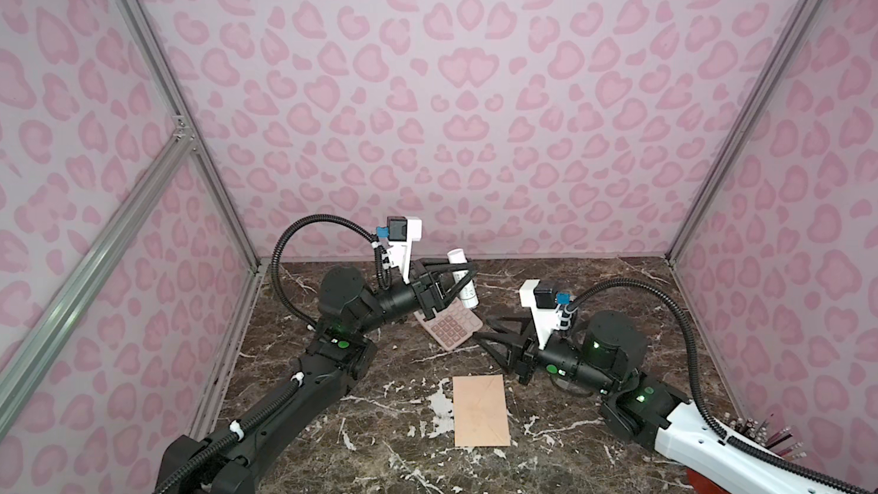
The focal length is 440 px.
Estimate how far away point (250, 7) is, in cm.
80.6
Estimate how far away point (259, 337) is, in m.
1.07
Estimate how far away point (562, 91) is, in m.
0.93
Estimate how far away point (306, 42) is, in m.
0.85
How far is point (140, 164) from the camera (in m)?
0.83
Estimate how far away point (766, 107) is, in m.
0.91
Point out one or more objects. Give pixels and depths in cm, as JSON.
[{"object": "peach envelope", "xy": [481, 418], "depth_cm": 92.9}]
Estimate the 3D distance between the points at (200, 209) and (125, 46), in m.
0.34
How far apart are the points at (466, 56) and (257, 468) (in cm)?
81.3
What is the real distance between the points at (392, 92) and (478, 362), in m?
0.62
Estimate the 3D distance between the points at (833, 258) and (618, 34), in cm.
56.2
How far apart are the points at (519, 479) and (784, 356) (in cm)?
59.4
